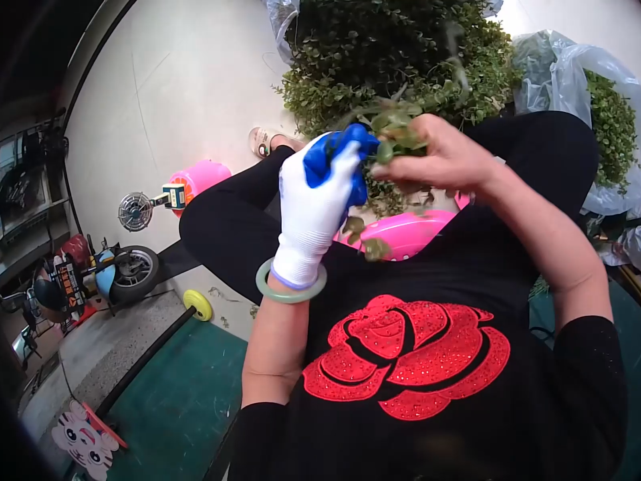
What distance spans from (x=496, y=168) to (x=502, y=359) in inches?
6.68

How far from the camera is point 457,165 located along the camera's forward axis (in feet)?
0.587

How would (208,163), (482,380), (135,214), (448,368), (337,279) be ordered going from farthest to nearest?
(208,163), (135,214), (337,279), (448,368), (482,380)

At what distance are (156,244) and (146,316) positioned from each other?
1.324 ft

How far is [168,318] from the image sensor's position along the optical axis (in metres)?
1.153

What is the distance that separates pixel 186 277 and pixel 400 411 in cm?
131.7

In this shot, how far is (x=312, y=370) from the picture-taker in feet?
0.704

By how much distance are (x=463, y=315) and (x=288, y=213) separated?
0.194 meters

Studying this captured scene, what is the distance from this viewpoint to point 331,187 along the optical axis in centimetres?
19.0

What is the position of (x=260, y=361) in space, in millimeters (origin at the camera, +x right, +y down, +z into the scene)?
(-78, 149, 274)

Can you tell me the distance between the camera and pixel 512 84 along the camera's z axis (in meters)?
0.439

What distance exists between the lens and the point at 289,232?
0.710 ft

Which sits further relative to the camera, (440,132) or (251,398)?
(251,398)

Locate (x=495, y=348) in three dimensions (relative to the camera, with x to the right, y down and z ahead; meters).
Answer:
(0.142, 0.092, 0.151)

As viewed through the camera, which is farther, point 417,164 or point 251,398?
point 251,398

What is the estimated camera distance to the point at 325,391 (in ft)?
0.606

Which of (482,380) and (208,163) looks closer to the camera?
(482,380)

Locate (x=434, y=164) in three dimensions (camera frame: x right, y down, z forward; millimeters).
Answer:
(95, -65, 185)

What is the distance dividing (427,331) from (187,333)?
1.250 metres

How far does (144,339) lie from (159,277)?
36.7cm

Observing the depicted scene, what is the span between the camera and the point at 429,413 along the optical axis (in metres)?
0.150

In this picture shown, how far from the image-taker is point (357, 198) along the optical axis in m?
0.217

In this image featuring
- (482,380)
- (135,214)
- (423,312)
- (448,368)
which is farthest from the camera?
(135,214)
